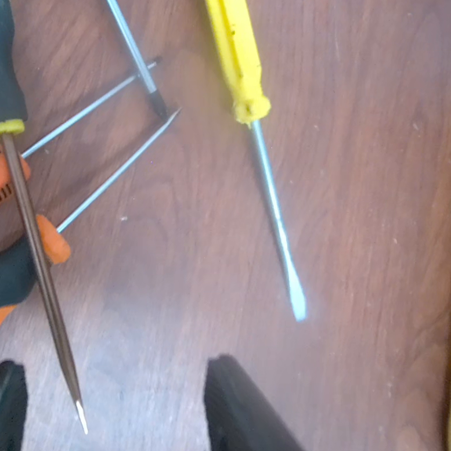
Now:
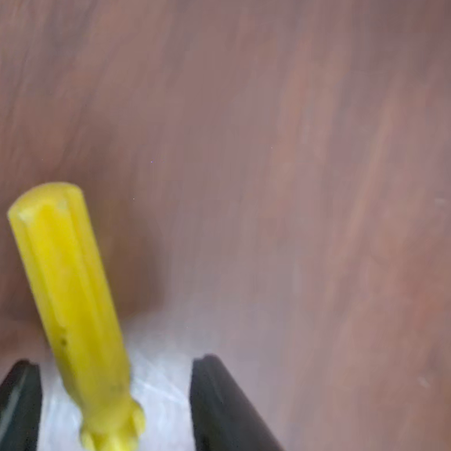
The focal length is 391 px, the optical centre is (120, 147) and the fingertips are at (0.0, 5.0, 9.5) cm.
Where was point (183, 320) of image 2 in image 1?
[278, 65]
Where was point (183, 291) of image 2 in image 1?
[276, 46]
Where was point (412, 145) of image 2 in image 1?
out of view
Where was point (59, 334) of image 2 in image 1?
[230, 28]
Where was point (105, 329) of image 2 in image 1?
[250, 36]
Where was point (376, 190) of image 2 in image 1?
[374, 2]
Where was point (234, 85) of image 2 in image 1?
out of view
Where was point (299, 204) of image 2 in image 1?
[334, 4]
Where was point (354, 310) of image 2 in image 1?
[371, 73]
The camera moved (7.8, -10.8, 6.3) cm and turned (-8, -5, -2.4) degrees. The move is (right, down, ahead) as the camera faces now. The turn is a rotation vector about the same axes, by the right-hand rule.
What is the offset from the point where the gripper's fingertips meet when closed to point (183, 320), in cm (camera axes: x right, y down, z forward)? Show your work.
In image 1: (278, 65)
Lens distortion: small
Corrected for the turn = (278, 65) rotated by (8, 5, 2.4) degrees = (332, 9)
Parallax in y = 9 - 320 = -311 px
Pixels from centre = 9 - 147 = -138 px
Depth = (focal length × move down - pixels from centre × move ahead) / parallax = (391 × (-10.8) - (-138) × 6.3) / (-311) = (-4222.8 - (-869.4)) / (-311) = -3353.4 / (-311) = 10.8 cm
Right of the camera ≈ 1.8 cm
Down from the camera ≈ 4.5 cm
From the fingertips = (right, down, depth) - fingertips = (1.8, 4.5, 10.8) - (0.0, 5.0, 9.5) = (1.8, -0.5, 1.3) cm
Would closing now pinch that exact spot? maybe
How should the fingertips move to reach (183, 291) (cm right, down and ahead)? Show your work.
In image 1: (276, 46)
Lens distortion: small
Corrected for the turn = (276, 46) rotated by (8, 5, 2.4) degrees = (332, -12)
Parallax in y = -12 - 291 = -303 px
Pixels from centre = -12 - 147 = -159 px
Depth = (focal length × move down - pixels from centre × move ahead) / parallax = (391 × (-10.8) - (-159) × 6.3) / (-303) = (-4222.8 - (-1001.7)) / (-303) = -3221.1 / (-303) = 10.6 cm
Right of the camera ≈ 1.7 cm
Down from the camera ≈ 3.6 cm
From the fingertips = (right, down, depth) - fingertips = (1.7, 3.6, 10.6) - (0.0, 5.0, 9.5) = (1.7, -1.4, 1.1) cm
Would closing now pinch that exact spot? no
